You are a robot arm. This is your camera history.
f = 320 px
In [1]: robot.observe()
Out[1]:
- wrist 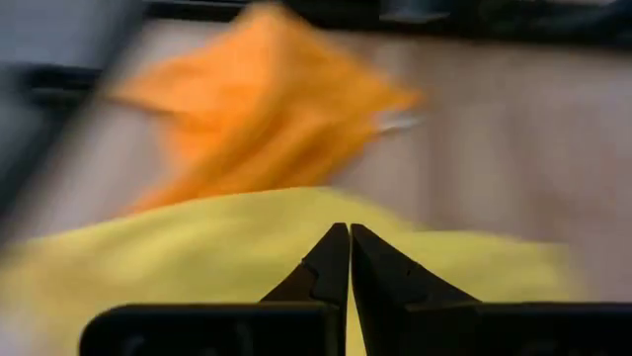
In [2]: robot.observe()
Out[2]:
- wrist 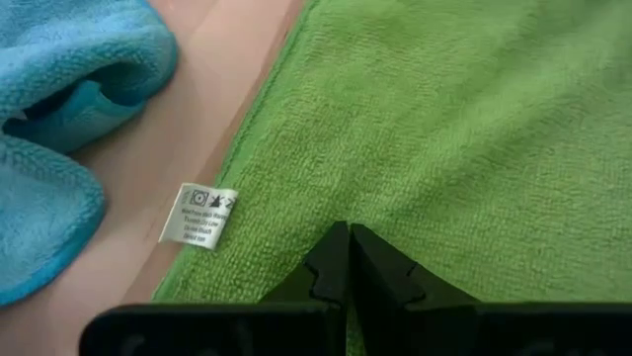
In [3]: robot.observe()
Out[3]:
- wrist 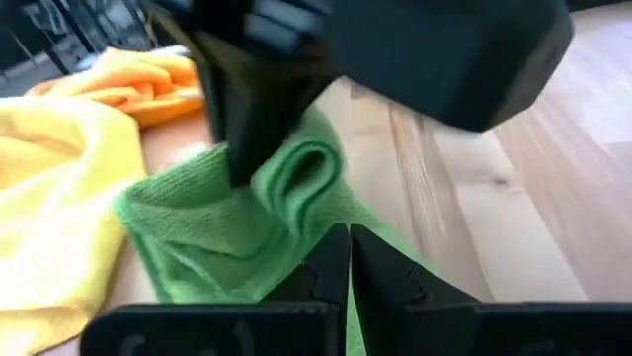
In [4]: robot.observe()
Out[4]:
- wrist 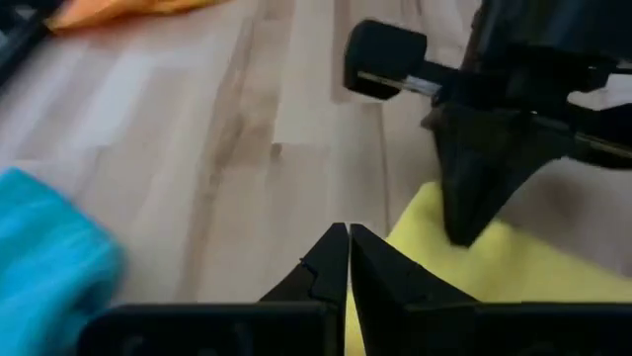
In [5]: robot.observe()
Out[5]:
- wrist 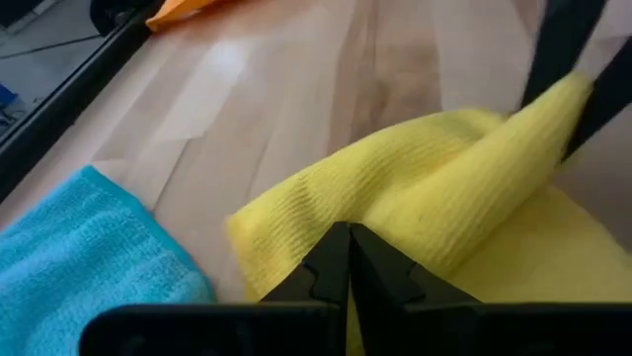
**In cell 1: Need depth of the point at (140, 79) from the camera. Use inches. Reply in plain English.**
12.2 inches, roughly.

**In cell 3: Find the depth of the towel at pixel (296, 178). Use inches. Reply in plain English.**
Estimated at 5.4 inches.

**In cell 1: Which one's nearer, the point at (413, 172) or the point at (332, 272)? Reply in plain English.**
Closer: the point at (332, 272)

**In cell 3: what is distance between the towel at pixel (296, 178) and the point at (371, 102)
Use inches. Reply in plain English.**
5.3 inches or so.

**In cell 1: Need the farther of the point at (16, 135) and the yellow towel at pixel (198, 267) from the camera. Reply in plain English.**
The farther one is the point at (16, 135).

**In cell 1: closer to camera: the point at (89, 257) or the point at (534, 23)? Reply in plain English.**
The point at (89, 257) is nearer.

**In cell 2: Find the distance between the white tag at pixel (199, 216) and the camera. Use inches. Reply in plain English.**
Looks like 4.6 inches.

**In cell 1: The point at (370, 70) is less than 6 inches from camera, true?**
Nope.

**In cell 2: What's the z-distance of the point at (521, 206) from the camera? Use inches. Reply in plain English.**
About 4.4 inches from the camera.

